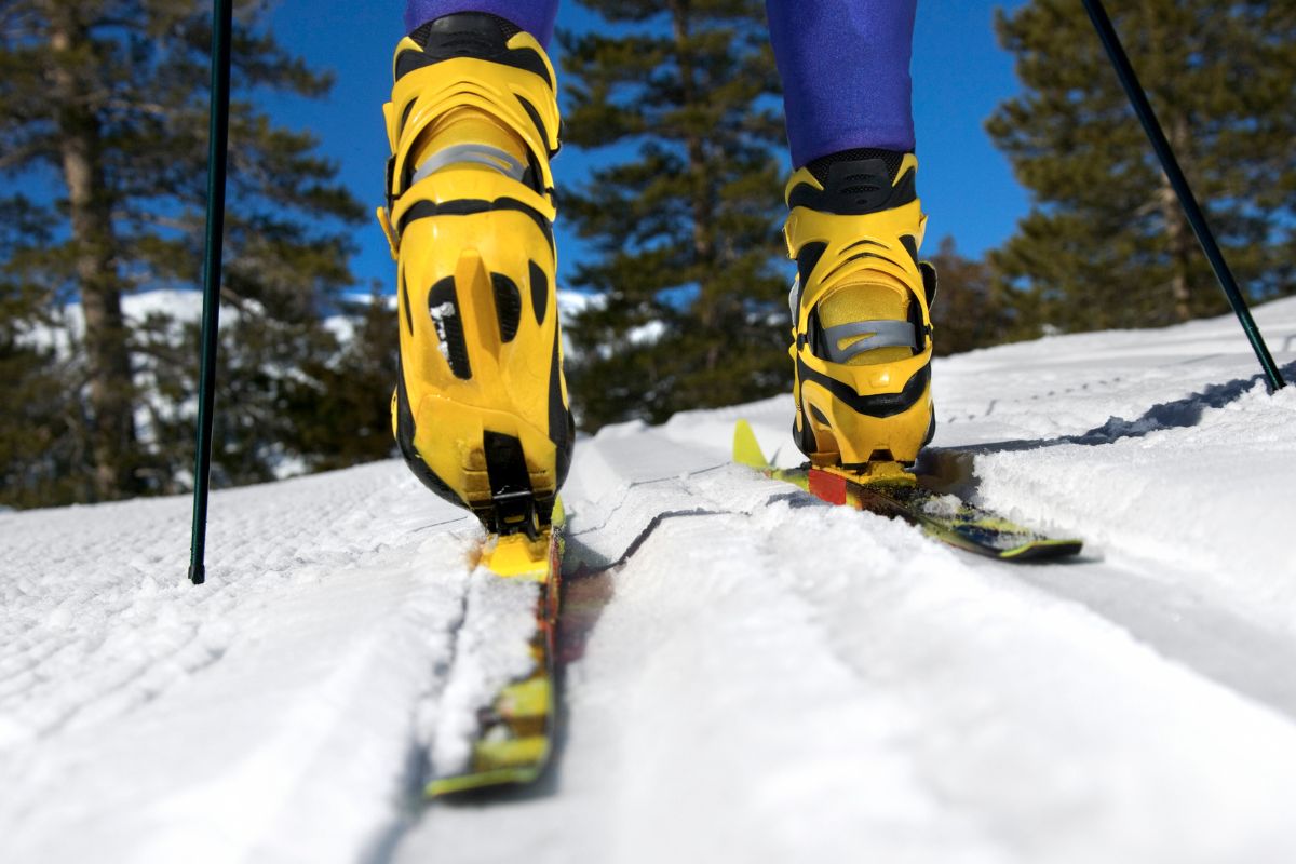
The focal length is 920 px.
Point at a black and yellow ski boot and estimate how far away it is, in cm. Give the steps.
Location: (475, 270)
Edge pixels: (464, 13), (491, 530)
Size in the image = √((491 − 464)² + (530 − 13)²) = 518 px
Real size ≈ 33.0 cm
Distance = focal length × real size ÷ size in the image = 920 × 33.0 ÷ 518 = 58.6 cm
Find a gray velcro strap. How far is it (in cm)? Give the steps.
Location: (471, 157)
Edge pixels: (422, 161), (524, 164)
Size in the image = √((524 − 422)² + (164 − 161)²) = 102 px
Real size ≈ 6.5 cm
Distance = focal length × real size ÷ size in the image = 920 × 6.5 ÷ 102 = 58.6 cm
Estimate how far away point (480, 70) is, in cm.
62.0
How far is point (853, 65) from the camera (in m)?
0.809
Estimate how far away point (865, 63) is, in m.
0.809
